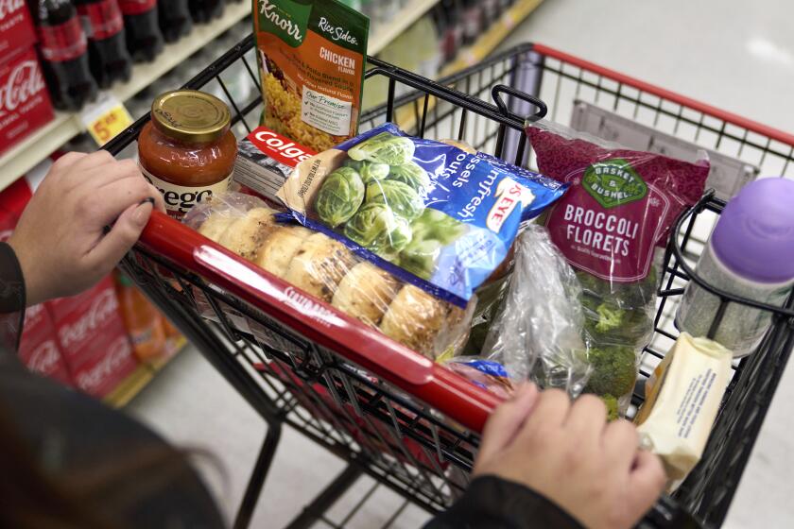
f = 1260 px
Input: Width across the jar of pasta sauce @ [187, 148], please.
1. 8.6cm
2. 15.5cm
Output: 1
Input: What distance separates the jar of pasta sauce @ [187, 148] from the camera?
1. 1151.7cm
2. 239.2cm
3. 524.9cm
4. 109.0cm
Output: 4
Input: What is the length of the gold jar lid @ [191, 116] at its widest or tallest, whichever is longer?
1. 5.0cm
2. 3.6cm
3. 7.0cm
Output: 3
